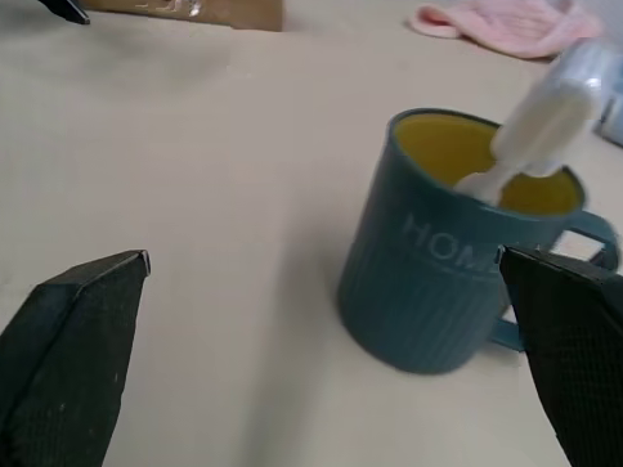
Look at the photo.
Give me the range from the camera to the spot at (547, 137). (Unit: inches)
6.3 inches from the camera.
Is it the case that the spot at (407, 297) lies farther from the camera than the spot at (518, 52)? Return a boolean.
false
Order the spot at (155, 13) and the spot at (278, 224) by distance to the camera: which is closest?
The spot at (278, 224), by the look of it.
What's the distance between the spot at (407, 297) and the spot at (547, 137)? (Unit: inches)
My estimate is 3.1 inches.
How far away does the spot at (457, 349) sit from the point where this was shot? (Unit: inches)
Roughly 8.6 inches from the viewpoint.
